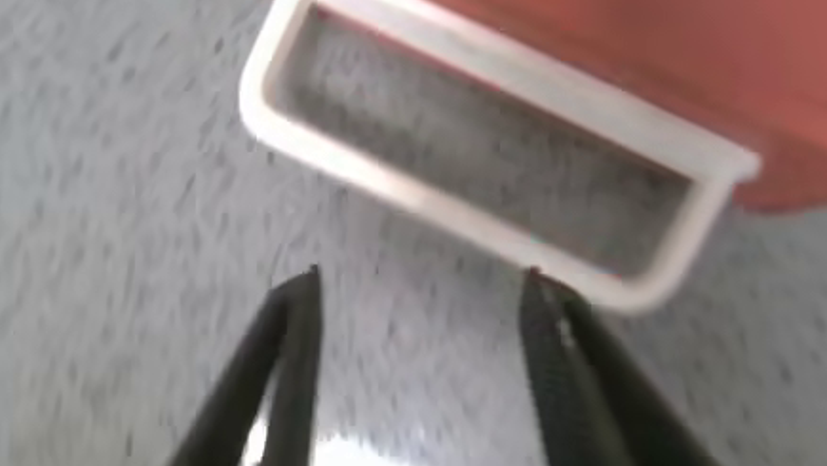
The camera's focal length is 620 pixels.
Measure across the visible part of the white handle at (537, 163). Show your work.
Real span ≈ 14.8 cm
Endpoints: (260, 34), (702, 241)
Span in pixels = √((702 - 260)² + (241 - 34)²) = 488 px
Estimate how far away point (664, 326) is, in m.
0.227
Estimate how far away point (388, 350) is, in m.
0.238
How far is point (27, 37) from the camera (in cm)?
24.6
